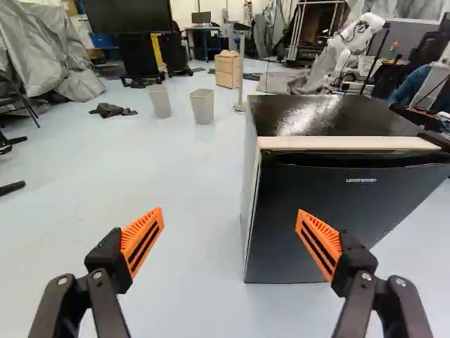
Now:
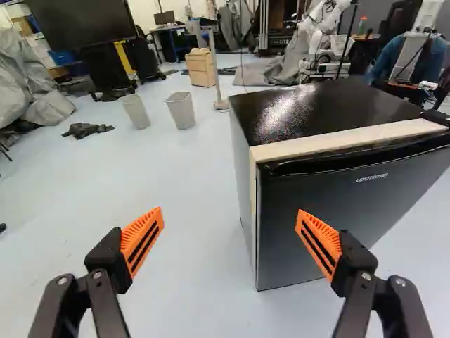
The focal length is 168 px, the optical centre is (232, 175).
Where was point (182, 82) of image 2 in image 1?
[207, 80]
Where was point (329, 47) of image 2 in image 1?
[356, 67]
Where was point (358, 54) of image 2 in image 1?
[384, 77]
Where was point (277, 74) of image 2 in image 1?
[301, 86]
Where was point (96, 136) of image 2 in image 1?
[120, 118]
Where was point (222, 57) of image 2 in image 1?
[250, 62]
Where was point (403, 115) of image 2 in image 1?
[403, 131]
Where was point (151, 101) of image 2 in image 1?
[176, 93]
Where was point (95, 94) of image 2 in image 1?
[126, 79]
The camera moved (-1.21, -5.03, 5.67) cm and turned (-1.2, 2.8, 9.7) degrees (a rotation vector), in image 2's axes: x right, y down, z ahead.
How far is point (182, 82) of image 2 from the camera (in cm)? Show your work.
Match in image 1: (207, 80)
Lens distortion: small
With the camera's turn undone = (207, 80) rotated by (1.2, -2.8, -9.7) degrees = (182, 81)
Disparity in y = 81 - 82 = -1 px, too small to triangulate
Depth ≈ 411.3 cm
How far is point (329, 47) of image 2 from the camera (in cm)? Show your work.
Match in image 1: (356, 67)
Lens distortion: small
With the camera's turn undone = (356, 67) rotated by (1.2, -2.8, -9.7) degrees = (326, 47)
Disparity in x = 326 - 329 = -3 px, too small to triangulate
Depth ≈ 214.3 cm
